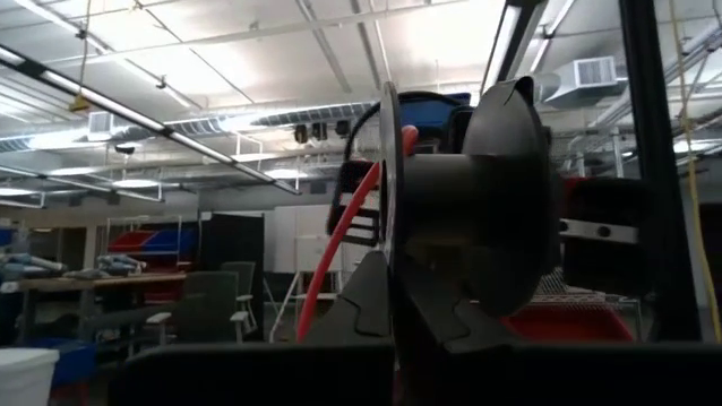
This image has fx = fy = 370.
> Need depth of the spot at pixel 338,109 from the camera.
401.8 centimetres
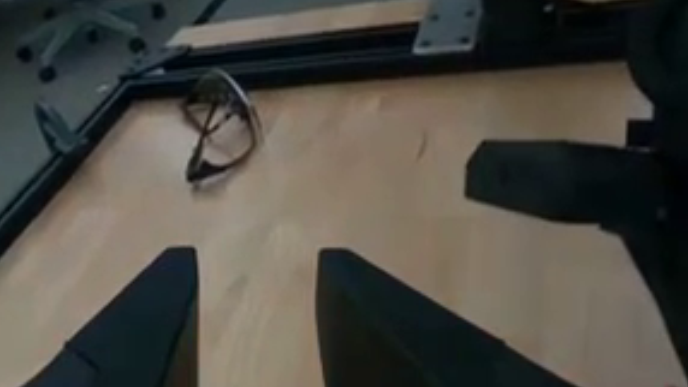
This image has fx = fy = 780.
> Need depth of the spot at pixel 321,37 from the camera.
74.0 centimetres
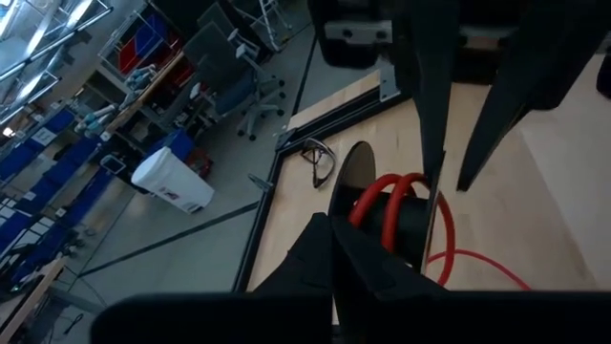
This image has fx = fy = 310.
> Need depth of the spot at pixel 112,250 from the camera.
368.2 centimetres
